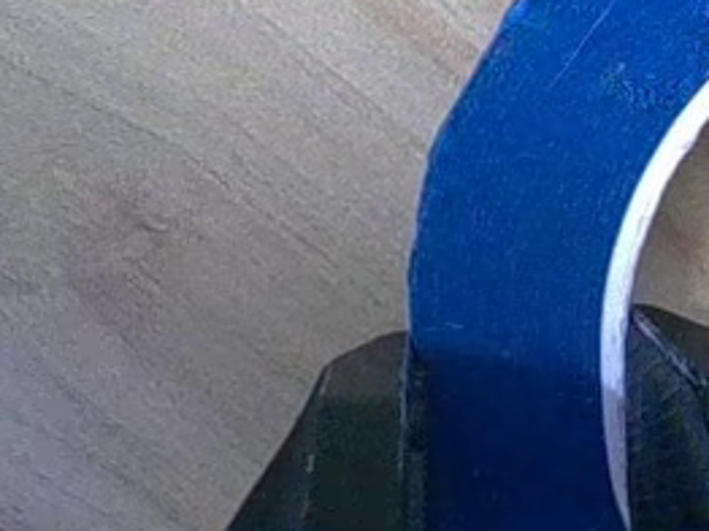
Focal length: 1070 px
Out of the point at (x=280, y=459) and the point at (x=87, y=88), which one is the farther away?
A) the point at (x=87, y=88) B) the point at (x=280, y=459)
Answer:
A)
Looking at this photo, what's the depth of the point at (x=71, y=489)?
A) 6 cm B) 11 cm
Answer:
B)
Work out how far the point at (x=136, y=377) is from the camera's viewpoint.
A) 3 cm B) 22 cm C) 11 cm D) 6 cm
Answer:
C)
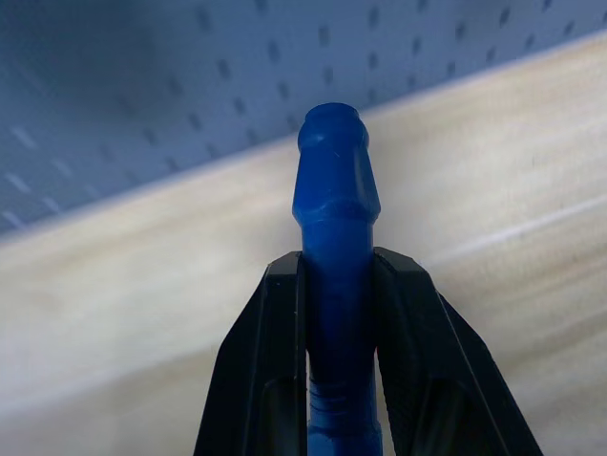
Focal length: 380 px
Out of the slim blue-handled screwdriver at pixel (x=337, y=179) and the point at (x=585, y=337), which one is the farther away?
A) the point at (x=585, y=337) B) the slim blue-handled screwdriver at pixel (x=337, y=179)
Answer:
A)
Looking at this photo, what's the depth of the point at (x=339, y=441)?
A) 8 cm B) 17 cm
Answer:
A)
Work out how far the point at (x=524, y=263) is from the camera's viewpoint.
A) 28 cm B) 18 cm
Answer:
B)
